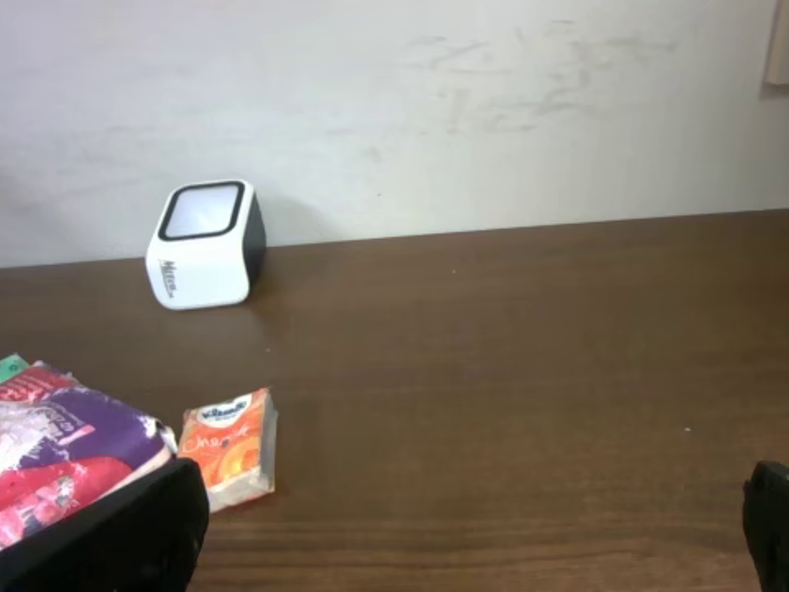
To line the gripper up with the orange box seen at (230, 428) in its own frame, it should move 14.7 cm to the left and 13.9 cm down.
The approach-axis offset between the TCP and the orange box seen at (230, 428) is 18.9 cm.
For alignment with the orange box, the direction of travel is left.
